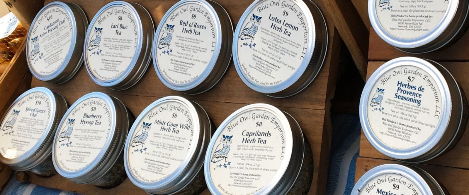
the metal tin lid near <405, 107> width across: 3 in
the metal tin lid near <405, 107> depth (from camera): 18 in
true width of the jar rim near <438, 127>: 3 in
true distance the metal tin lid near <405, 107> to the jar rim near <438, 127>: 1 in
